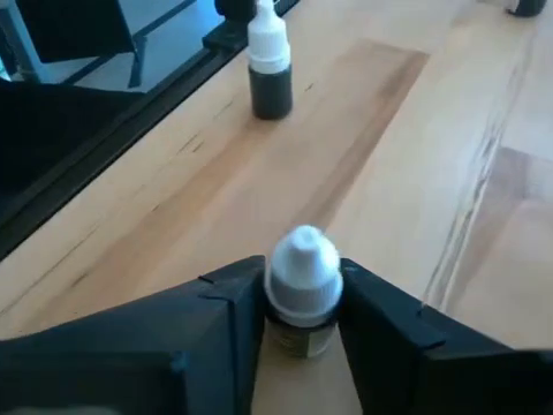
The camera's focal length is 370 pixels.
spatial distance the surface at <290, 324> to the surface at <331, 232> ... 5.8 centimetres.
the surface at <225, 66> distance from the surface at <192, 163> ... 7.4 centimetres.
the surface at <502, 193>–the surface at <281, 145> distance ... 8.7 centimetres.
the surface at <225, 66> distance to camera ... 20.3 centimetres.
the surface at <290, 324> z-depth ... 8.0 centimetres.
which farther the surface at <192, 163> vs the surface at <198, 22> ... The surface at <198, 22>.
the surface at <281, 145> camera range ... 16.2 centimetres.
